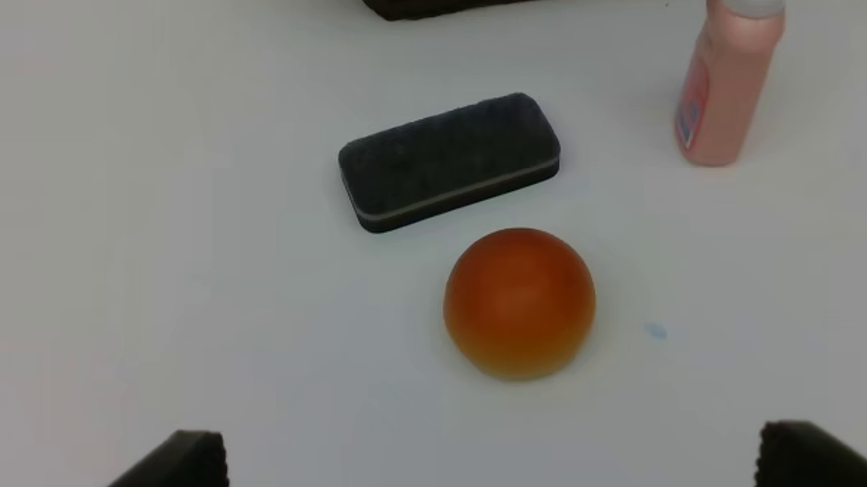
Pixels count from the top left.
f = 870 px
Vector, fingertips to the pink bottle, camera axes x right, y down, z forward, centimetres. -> (11.7, -13.2, 25.8)
